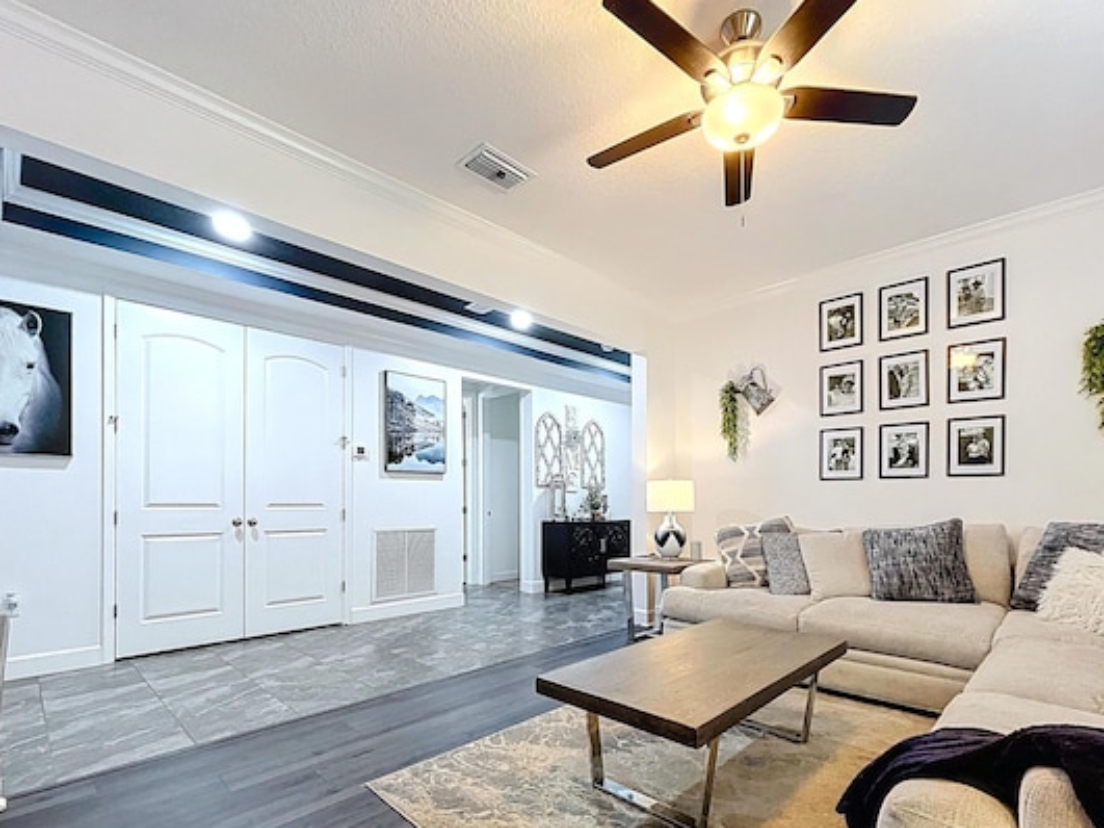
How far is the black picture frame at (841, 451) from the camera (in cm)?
415.2
